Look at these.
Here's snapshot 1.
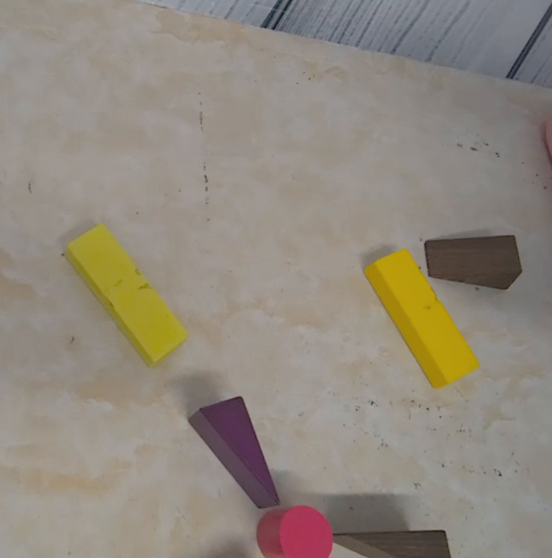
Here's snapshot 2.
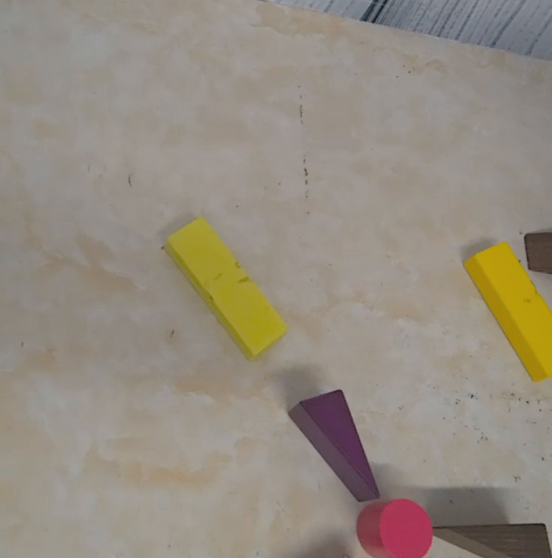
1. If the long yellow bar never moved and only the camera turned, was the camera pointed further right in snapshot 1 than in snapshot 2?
yes
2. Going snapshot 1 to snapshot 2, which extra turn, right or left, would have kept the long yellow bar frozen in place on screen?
right
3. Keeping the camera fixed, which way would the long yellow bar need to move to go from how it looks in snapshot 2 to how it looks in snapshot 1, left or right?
left
